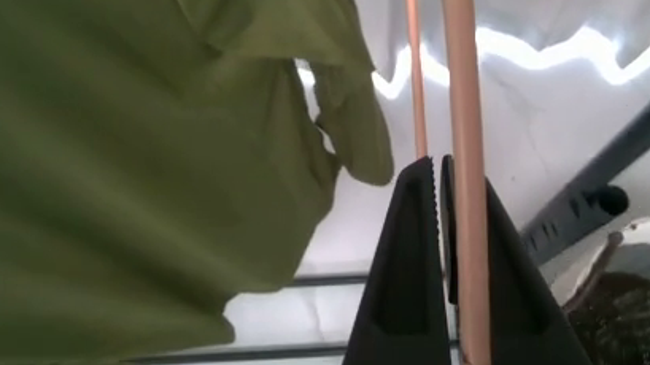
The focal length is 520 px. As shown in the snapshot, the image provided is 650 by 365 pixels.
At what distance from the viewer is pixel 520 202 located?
3.584ft

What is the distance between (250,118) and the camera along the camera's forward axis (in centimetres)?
40.0

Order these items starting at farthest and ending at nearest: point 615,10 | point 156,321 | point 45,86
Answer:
point 615,10, point 156,321, point 45,86

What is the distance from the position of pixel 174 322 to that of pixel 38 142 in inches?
11.84

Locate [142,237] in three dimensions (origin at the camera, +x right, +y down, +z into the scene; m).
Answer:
(-0.129, 0.039, 0.388)

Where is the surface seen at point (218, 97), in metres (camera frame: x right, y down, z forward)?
(-0.070, -0.057, 0.358)

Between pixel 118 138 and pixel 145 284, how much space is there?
0.571 ft

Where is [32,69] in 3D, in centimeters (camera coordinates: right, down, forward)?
(-13.0, -5.1, 25.0)

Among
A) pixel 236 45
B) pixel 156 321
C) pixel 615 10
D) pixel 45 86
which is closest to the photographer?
pixel 45 86

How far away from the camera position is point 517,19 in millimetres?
1119

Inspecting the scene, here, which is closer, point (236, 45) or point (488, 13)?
point (236, 45)

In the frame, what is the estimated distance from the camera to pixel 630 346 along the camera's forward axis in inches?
37.59

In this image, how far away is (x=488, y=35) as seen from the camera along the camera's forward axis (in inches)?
46.57

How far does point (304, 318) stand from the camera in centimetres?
106.8

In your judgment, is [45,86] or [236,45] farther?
[236,45]

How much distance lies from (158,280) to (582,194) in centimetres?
35.7

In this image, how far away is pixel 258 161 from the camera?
17.40 inches

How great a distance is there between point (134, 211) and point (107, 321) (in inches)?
5.08

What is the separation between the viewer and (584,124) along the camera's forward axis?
114.6 centimetres

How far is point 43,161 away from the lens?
28.2cm

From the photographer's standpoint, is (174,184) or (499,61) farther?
(499,61)

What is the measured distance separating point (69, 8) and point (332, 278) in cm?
88.5

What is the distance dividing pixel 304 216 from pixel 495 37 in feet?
2.667
